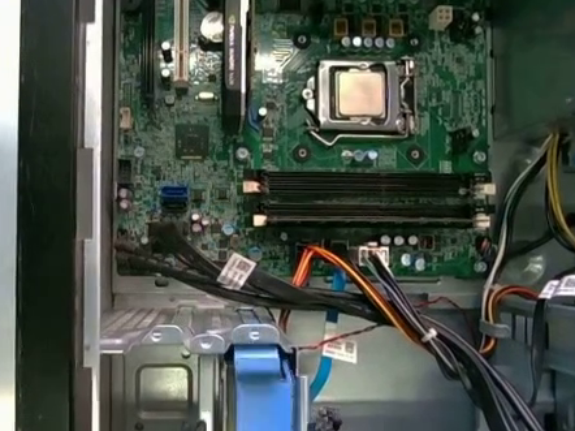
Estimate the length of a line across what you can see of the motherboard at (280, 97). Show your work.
Real size ≈ 24.2 cm
Edge pixels: (120, 95), (487, 101)
Apparent size = sqrt((487 - 120)^2 + (101 - 95)^2) = 367 px
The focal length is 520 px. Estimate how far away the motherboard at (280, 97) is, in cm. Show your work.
Distance from the camera = focal length * real size / apparent size = 520 * 24.2 / 367 = 34.3 cm
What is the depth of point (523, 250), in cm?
34.6
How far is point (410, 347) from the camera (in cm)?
35.4
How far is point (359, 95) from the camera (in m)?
0.333
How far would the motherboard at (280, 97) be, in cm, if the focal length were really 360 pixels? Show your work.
Distance from the camera = focal length * real size / apparent size = 360 * 24.2 / 367 = 23.7 cm
